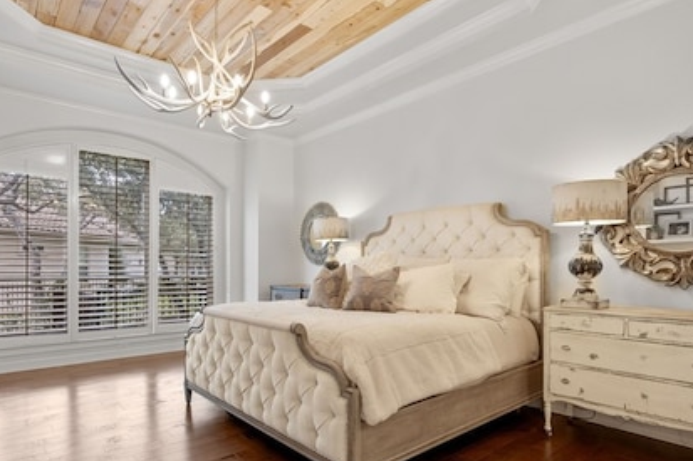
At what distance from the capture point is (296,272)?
18.6 feet

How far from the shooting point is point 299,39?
3.60 metres

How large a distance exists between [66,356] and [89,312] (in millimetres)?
498

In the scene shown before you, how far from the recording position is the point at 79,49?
3.44m

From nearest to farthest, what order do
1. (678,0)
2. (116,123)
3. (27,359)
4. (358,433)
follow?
(358,433) < (678,0) < (27,359) < (116,123)

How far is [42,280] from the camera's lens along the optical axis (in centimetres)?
403

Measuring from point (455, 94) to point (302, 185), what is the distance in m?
2.30

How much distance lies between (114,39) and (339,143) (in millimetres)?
2535

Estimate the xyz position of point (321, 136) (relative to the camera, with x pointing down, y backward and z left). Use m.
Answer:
(-1.13, -5.46, 0.35)

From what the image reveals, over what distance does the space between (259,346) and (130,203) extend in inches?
128

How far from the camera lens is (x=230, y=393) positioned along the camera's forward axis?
2.54m

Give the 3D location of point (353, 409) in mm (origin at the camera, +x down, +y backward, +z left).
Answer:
(793, -1839, -22)

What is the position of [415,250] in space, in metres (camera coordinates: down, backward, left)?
(0.20, -4.06, -0.60)

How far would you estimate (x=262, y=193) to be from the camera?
5.45 m

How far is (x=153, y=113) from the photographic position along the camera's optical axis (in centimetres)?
469

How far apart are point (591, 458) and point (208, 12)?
3.73 m

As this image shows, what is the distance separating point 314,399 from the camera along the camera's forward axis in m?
1.97

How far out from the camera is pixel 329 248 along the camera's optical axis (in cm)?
491

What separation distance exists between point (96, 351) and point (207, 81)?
10.0 feet

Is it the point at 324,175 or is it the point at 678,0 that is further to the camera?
the point at 324,175

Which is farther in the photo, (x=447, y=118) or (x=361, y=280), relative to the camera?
(x=447, y=118)

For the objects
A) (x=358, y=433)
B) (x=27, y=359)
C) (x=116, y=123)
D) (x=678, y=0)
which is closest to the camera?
(x=358, y=433)

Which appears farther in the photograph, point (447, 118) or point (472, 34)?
point (447, 118)
